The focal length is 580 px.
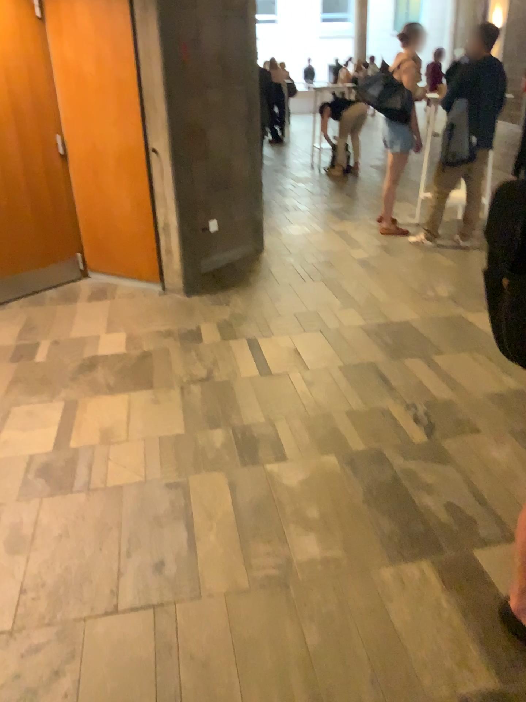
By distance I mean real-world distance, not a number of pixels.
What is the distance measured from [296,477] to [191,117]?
295 cm

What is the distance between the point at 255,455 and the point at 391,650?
39.9 inches

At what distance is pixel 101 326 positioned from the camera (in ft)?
12.6

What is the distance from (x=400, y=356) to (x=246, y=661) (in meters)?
2.06

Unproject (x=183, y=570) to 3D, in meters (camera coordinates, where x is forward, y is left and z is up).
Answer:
(1.90, 0.26, -0.74)

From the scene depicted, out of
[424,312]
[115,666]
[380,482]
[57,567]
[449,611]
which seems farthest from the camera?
[424,312]

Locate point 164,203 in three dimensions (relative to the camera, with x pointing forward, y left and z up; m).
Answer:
(4.02, 0.67, 0.97)

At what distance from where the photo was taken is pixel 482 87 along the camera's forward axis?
14.7 feet

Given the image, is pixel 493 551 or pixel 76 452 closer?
pixel 493 551

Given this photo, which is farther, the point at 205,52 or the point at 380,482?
the point at 205,52

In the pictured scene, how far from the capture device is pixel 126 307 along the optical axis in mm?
4137

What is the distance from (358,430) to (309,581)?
91cm

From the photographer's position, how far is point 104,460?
2.46 meters

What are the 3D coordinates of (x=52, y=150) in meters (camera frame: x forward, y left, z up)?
(4.20, 1.51, 1.38)

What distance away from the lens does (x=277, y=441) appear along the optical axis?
8.43 ft

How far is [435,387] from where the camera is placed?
297cm

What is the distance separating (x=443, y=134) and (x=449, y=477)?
3.28 metres

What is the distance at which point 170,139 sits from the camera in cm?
390

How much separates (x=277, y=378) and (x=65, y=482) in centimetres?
122

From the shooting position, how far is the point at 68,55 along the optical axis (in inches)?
154

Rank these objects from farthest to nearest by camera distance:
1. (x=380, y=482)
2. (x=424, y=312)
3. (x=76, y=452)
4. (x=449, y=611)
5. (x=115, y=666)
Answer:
(x=424, y=312) > (x=76, y=452) > (x=380, y=482) > (x=449, y=611) > (x=115, y=666)

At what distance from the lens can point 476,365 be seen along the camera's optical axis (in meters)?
3.17

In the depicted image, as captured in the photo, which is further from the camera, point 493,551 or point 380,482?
point 380,482
